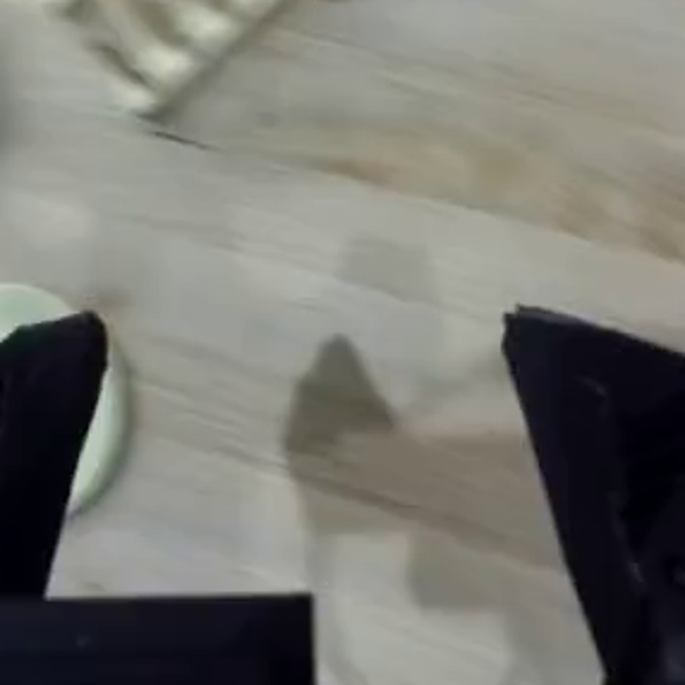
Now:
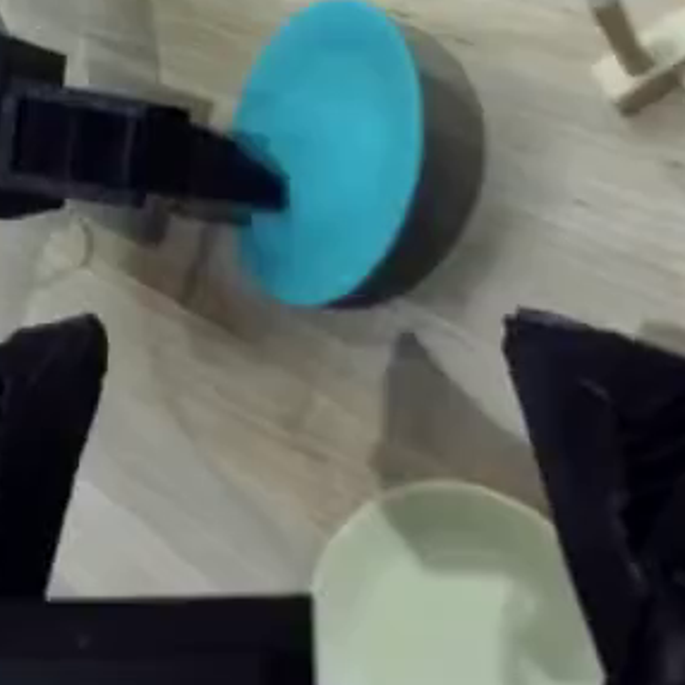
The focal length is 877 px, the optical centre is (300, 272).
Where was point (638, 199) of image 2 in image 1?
[86, 75]
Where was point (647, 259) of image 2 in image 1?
[96, 113]
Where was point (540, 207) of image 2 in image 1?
[26, 89]
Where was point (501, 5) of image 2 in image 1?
out of view
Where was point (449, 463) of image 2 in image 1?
out of view
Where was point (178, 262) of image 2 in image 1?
out of view
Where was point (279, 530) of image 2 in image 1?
out of view
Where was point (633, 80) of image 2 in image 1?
out of view
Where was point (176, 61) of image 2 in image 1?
out of view
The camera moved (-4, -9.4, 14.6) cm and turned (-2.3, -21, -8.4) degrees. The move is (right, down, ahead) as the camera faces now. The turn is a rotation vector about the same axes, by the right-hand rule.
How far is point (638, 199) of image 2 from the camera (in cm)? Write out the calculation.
In image 1: (86, 75)
Lens distortion: small
With the camera's turn undone = (86, 75) rotated by (2.3, 21, 8.4) degrees = (444, 35)
Shift in x = 444 − 638 = -194 px
Pixels from centre = 444 − 300 = 144 px
Depth = (focal length × move right − pixels from centre × move ahead) ÷ shift = (877 × (-4) − 144 × 14.6) ÷ (-194) = (-3508 − 2102.4) ÷ (-194) = -5610.4 ÷ (-194) = 28.9 cm
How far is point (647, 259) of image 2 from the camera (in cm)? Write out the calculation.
In image 1: (96, 113)
Lens distortion: small
With the camera's turn undone = (96, 113) rotated by (2.3, 21, 8.4) degrees = (448, 74)
Shift in x = 448 − 647 = -199 px
Pixels from centre = 448 − 300 = 148 px
Depth = (focal length × move right − pixels from centre × move ahead) ÷ shift = (877 × (-4) − 148 × 14.6) ÷ (-199) = (-3508 − 2160.8) ÷ (-199) = -5668.8 ÷ (-199) = 28.5 cm
